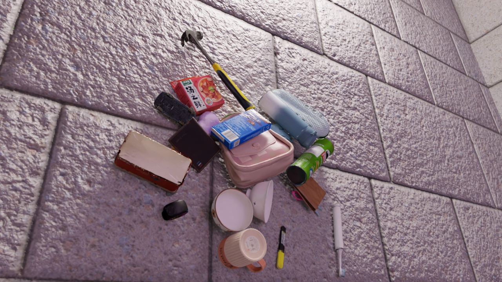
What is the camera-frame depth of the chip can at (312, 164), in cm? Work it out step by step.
Edge pixels: (330, 140), (290, 181)
Actual size parallel to the image plane ≈ 18.4 cm
Apparent size = √((330 - 290)² + (181 - 140)²) = 57 px
Focal length ≈ 360 px
Depth = focal length · actual size / apparent size = 360 · 18.4 / 57 = 116.2 cm
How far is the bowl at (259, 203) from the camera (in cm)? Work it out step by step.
Edge pixels: (268, 180), (265, 223)
Actual size parallel to the image plane ≈ 11.7 cm
Apparent size = √((268 - 265)² + (223 - 180)²) = 43 px
Depth = focal length · actual size / apparent size = 360 · 11.7 / 43 = 98.0 cm
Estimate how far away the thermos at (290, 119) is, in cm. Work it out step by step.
Edge pixels: (262, 95), (312, 143)
Actual size parallel to the image plane ≈ 22.3 cm
Apparent size = √((312 - 262)² + (143 - 95)²) = 69 px
Depth = focal length · actual size / apparent size = 360 · 22.3 / 69 = 116.3 cm
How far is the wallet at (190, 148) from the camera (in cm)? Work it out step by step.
Edge pixels: (179, 129), (209, 162)
Actual size parallel to the image plane ≈ 12.2 cm
Apparent size = √((209 - 179)² + (162 - 129)²) = 45 px
Depth = focal length · actual size / apparent size = 360 · 12.2 / 45 = 97.6 cm
